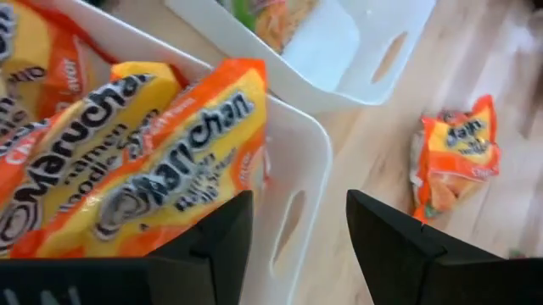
Input: which is deeper point [511, 217] or point [176, 19]
Output: Point [511, 217]
Input: Roughly how far is point [400, 125] from point [478, 23] in the actual scene?
Output: 218 mm
Input: distance from camera to point [177, 183]?
Output: 115 mm
Input: Which of point [478, 23] and point [282, 72] is at the front, depth-wise?
Output: Point [282, 72]
Input: What's the depth to point [400, 125]?
Output: 307 mm
Input: How far from the camera would you say point [95, 230] is?
Output: 100 mm
